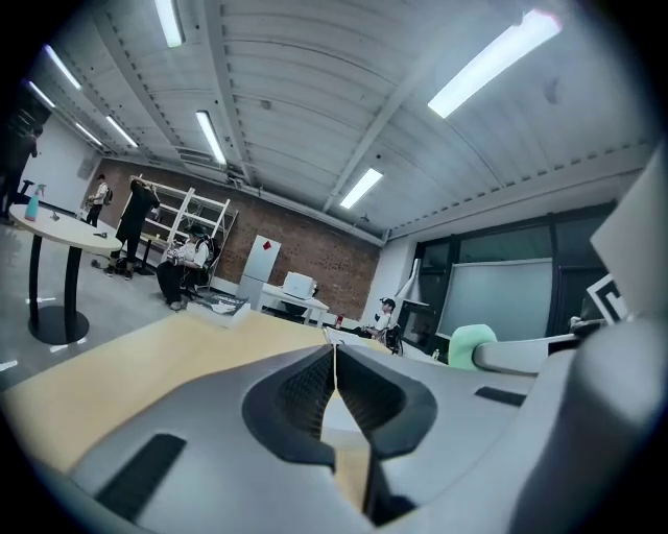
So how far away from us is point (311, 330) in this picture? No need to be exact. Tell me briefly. About 0.8 m from the camera.
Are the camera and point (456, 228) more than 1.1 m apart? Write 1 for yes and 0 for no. 1
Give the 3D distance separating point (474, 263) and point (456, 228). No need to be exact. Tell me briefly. 0.7 m or so.
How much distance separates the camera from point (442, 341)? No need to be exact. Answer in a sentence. The depth is 2.2 m.
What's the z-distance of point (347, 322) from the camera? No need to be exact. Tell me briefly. Looks like 4.1 m.
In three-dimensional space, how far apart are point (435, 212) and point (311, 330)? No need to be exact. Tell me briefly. Looks like 3.0 m.
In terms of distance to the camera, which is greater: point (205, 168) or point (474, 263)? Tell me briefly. Point (205, 168).
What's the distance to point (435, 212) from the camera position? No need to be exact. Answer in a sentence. That's 2.6 m.
